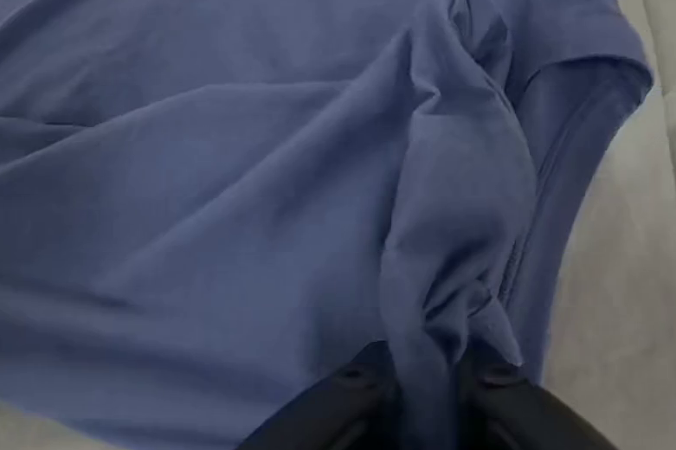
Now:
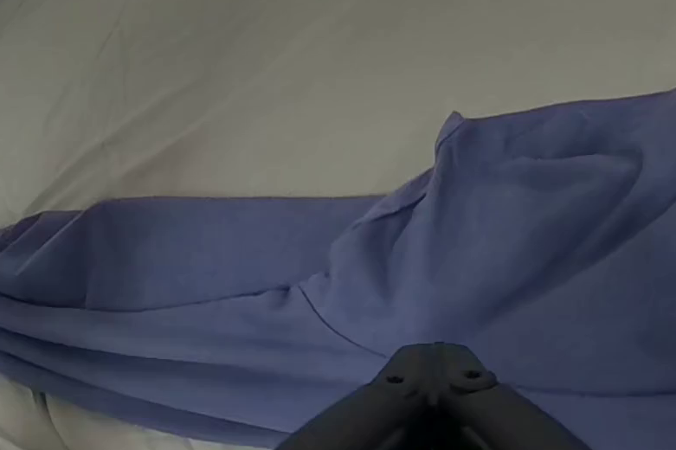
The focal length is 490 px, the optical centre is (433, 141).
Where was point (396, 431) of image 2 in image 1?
on the gripper
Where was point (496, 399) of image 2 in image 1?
on the gripper
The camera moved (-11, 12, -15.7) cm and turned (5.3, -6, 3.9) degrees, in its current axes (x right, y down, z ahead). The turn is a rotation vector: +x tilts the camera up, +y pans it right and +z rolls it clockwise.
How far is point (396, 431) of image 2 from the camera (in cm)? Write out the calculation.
Match in image 1: it moves with the camera, so can't triangulate
Estimated depth: about 7.2 cm
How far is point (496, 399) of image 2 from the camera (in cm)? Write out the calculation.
Match in image 1: it moves with the camera, so can't triangulate
Estimated depth: about 7.9 cm
